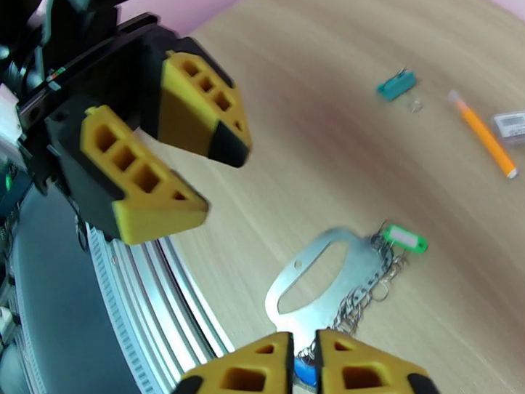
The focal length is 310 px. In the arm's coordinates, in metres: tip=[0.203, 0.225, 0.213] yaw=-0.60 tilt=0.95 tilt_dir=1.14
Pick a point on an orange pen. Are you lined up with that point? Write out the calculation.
Orange pen: pixel (470, 118)
Spot straight below the gripper: (355, 333)
Gap right in the image ≈ 0.163 m
Gap up in the image ≈ 0.222 m
Image right, in the arm's axes = (cos(yaw), sin(yaw)) = (cos(-0.60), sin(-0.60)) = (0.825, -0.565)
Image up, in the arm's axes = (-sin(yaw), cos(yaw)) = (0.565, 0.825)
Move = gap right × image right + gap up × image up = 0.163 × (0.825, -0.565) + 0.222 × (0.565, 0.825) = (0.260, 0.091) m
New position = tip + move = (0.203, 0.225) + (0.260, 0.091) = (0.463, 0.316) m
Distance to move = √(0.260² + 0.091²) = 0.275 m
Lined up (within 0.02 m)? 0.275 ≥ 0.02, so no
